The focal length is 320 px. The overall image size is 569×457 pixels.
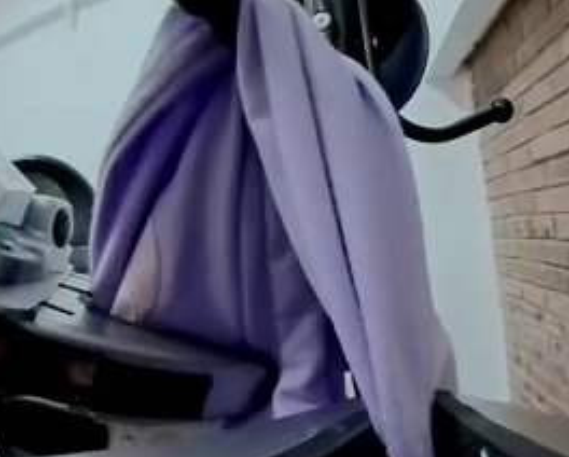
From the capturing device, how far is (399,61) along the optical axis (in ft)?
0.71

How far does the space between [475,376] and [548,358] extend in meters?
0.34

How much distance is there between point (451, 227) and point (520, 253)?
0.25 metres

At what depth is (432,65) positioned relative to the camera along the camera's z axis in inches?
32.19

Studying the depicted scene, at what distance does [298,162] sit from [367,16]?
17.4 cm

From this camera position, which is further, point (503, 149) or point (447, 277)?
point (447, 277)

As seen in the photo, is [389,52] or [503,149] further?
[503,149]

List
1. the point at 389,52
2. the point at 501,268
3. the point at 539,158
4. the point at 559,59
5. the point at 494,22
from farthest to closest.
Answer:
the point at 501,268, the point at 494,22, the point at 539,158, the point at 559,59, the point at 389,52

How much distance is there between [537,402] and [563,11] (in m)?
0.95

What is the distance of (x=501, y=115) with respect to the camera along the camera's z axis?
0.675 ft

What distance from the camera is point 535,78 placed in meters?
0.51

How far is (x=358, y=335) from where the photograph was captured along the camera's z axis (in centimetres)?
8.7

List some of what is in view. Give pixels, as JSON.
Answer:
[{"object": "garment", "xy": [266, 197]}]

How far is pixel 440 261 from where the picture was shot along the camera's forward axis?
90.0cm

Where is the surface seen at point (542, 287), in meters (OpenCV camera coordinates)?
(0.577, 0.141, 0.577)

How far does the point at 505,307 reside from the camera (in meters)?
0.80

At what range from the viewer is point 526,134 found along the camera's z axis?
1.896 feet

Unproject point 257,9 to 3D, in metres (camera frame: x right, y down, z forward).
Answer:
(-0.013, -0.071, 0.101)
